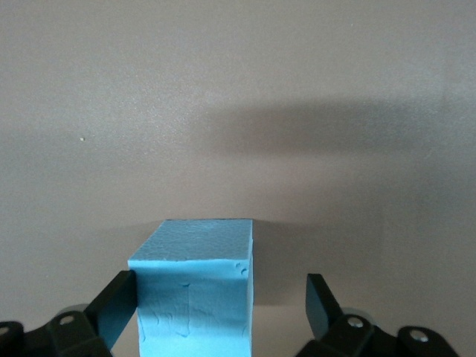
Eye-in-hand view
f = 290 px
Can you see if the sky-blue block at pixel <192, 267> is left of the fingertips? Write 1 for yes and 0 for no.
1

